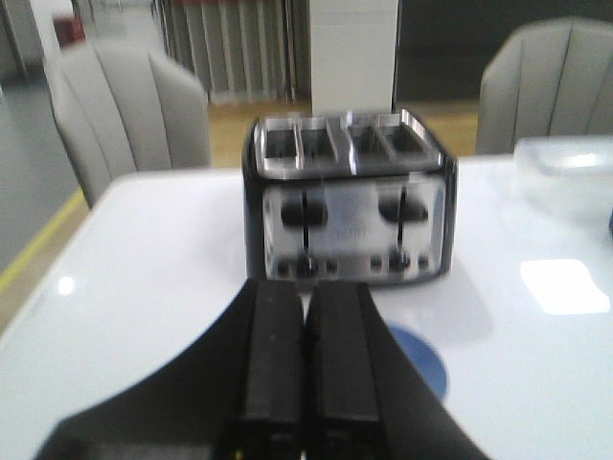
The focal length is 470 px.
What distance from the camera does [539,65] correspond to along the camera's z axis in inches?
65.28

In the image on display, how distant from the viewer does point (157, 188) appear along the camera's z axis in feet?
2.947

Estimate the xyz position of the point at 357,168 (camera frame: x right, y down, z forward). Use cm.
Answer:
(5.7, -4.6, 53.0)

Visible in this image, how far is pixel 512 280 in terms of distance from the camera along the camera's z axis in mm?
624

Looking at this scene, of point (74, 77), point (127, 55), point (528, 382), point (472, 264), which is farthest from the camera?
point (127, 55)

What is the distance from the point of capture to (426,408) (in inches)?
2.91

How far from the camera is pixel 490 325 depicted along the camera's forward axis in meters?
0.553

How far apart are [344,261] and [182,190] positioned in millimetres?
430

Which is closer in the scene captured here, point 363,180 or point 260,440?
point 260,440

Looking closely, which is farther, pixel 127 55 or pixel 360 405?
pixel 127 55

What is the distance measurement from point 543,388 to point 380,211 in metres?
0.243

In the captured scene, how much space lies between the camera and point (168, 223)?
778 mm

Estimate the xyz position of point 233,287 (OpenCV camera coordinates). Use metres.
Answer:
(-0.099, 0.106, 0.626)

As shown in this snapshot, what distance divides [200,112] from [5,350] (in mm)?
1194

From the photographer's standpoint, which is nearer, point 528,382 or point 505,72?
point 528,382

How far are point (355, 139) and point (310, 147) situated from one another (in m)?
0.067

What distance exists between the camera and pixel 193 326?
22.28 inches

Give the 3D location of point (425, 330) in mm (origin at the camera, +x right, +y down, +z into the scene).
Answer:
(138, 141, 547)

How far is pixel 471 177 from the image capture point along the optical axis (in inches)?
35.38

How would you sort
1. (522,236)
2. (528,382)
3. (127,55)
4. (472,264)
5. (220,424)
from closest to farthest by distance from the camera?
(220,424), (528,382), (472,264), (522,236), (127,55)

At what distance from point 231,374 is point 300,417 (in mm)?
14

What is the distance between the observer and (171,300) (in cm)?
60.7

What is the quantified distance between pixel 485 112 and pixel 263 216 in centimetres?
137.9
